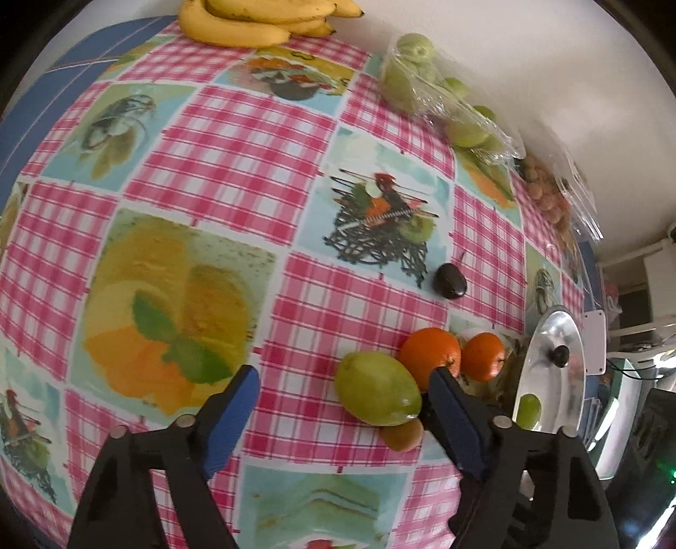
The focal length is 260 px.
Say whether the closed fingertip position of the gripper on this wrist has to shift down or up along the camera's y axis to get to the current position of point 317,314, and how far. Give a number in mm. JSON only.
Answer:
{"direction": "up", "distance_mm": 24}

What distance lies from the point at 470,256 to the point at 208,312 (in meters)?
0.21

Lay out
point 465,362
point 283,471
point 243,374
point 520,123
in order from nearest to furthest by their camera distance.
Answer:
1. point 243,374
2. point 283,471
3. point 465,362
4. point 520,123

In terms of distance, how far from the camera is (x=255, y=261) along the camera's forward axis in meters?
0.14

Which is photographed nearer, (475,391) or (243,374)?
(243,374)

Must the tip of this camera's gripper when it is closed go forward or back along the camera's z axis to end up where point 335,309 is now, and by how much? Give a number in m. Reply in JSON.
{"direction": "forward", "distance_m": 0.028}

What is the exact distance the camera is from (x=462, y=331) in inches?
7.67

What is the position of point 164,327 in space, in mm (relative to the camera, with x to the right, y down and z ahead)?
(-99, 17, 119)

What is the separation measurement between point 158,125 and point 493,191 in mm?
341

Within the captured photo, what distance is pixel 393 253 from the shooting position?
18.2 centimetres

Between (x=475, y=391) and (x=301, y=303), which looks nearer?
(x=301, y=303)

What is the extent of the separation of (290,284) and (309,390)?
63 mm

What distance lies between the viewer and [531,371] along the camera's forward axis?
0.23 m

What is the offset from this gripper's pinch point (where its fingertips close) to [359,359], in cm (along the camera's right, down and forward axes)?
(0.9, -0.3, 0.0)

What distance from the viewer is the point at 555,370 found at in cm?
25.4

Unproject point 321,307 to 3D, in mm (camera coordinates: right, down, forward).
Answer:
(-13, 6, 155)

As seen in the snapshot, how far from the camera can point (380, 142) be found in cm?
19.6

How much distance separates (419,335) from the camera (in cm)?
15.3

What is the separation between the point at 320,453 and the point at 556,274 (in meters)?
0.39

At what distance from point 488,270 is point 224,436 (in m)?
0.24

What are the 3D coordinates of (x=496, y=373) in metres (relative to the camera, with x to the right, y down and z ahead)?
(0.116, 0.058, 0.166)

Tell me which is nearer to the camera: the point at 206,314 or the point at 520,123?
the point at 206,314

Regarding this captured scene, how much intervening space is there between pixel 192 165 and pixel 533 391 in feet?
1.28

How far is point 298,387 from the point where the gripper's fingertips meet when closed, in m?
0.03

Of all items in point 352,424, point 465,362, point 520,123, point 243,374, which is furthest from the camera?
point 520,123

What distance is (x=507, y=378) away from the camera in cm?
21.1

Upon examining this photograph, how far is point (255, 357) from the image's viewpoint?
13.6cm
